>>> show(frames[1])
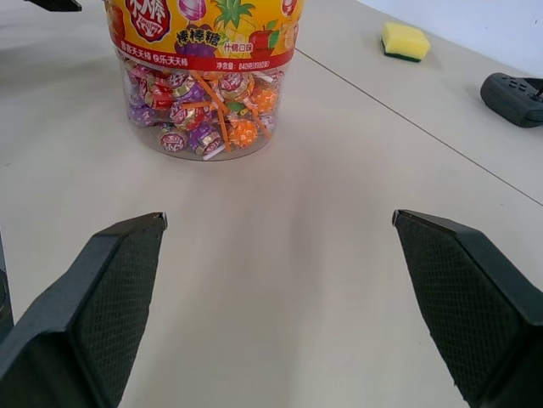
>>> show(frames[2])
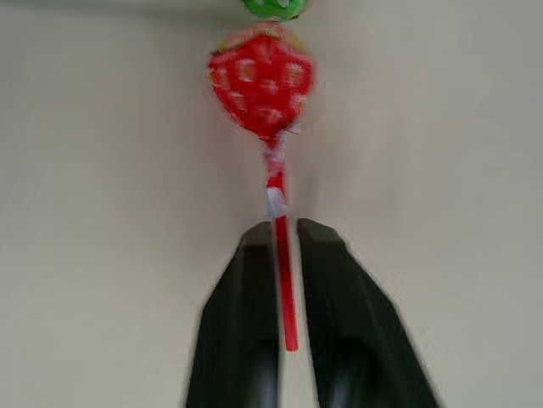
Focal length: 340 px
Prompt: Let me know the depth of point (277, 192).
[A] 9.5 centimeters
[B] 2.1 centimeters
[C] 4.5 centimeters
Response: A

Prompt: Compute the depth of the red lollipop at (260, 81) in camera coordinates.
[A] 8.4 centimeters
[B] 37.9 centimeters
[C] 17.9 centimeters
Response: A

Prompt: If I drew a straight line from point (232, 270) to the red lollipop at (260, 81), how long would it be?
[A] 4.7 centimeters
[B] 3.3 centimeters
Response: A

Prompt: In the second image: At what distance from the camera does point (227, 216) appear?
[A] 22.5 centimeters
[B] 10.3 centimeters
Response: B

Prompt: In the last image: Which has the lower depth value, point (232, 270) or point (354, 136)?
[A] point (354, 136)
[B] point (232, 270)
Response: B

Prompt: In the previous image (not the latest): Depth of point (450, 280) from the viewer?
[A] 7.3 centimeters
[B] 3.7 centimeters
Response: A

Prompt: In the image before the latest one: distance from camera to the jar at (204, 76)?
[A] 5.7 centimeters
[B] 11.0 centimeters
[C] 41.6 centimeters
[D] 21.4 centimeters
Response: D

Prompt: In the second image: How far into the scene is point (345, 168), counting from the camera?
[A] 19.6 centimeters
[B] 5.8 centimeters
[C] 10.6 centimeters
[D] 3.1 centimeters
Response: C

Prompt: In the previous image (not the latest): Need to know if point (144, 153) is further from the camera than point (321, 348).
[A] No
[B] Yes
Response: B

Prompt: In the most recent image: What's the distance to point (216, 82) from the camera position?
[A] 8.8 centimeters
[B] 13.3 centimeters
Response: A

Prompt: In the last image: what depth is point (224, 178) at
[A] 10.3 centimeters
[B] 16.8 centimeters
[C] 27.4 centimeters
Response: A

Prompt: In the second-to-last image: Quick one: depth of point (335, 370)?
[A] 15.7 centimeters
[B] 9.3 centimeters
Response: A

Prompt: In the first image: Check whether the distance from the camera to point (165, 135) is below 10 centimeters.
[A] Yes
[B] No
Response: B

